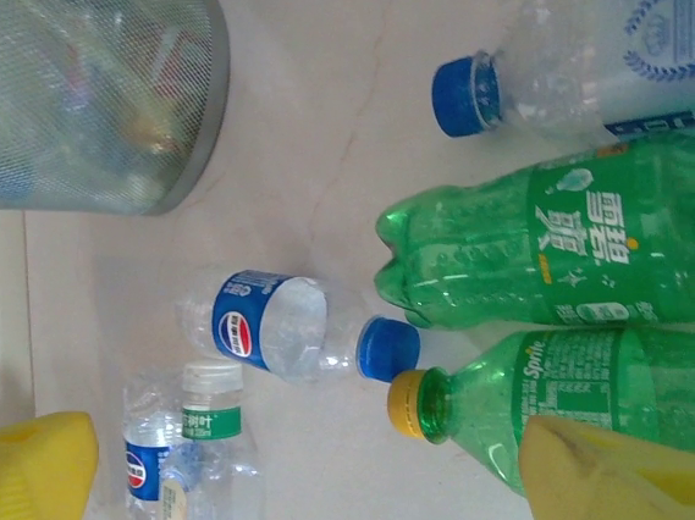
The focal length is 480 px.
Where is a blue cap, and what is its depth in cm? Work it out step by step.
Location: (390, 344)
Endpoints: (381, 379), (395, 321)
Size in the image = sqrt((395 - 381)^2 + (379 - 321)^2) = 60 px
True size ≈ 2.8 cm
Distance = focal length * true size / size in the image = 480 * 2.8 / 60 = 22.4 cm
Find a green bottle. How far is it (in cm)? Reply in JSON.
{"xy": [574, 241], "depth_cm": 14.7}
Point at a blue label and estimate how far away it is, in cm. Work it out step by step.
Location: (246, 293)
Endpoints: (235, 358), (257, 272)
Size in the image = sqrt((257 - 235)^2 + (358 - 272)^2) = 89 px
True size ≈ 5.1 cm
Distance = focal length * true size / size in the image = 480 * 5.1 / 89 = 27.5 cm
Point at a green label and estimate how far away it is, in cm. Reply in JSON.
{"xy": [566, 369], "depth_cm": 15.3}
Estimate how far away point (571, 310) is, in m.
0.157
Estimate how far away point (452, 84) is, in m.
0.195
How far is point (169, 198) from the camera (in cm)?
40.3
